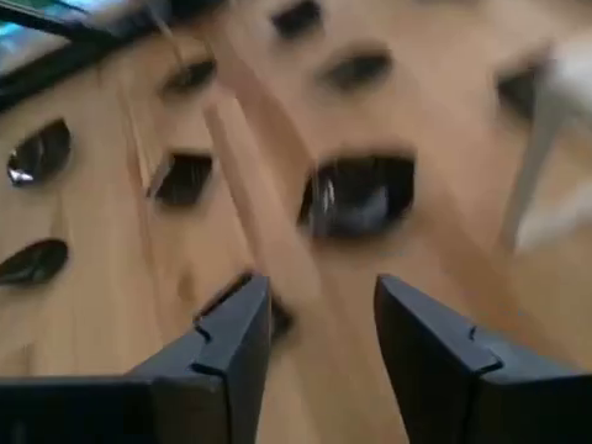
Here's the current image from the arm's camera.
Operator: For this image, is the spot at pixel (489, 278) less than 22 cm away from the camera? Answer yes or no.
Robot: No
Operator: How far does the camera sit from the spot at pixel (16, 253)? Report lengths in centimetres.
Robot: 43.2 cm
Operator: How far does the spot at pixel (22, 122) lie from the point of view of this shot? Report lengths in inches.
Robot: 22.6 in
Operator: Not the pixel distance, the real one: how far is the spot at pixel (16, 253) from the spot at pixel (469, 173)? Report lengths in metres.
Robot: 0.471 m
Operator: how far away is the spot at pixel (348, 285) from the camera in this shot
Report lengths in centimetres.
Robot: 31.2 cm
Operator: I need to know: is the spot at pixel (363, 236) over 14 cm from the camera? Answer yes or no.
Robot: Yes
